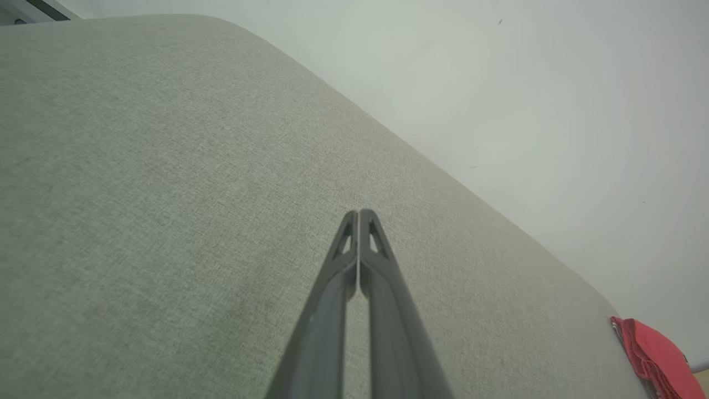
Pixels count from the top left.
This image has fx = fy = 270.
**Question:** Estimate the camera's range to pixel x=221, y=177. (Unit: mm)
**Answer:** 196 millimetres

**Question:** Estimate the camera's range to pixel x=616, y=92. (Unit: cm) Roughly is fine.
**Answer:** 50 centimetres

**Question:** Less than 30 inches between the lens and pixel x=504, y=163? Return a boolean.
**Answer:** True

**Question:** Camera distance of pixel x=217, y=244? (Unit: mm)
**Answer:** 168 millimetres

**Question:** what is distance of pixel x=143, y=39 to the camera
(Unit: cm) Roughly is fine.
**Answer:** 26 centimetres

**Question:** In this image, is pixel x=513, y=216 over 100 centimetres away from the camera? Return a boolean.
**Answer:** False

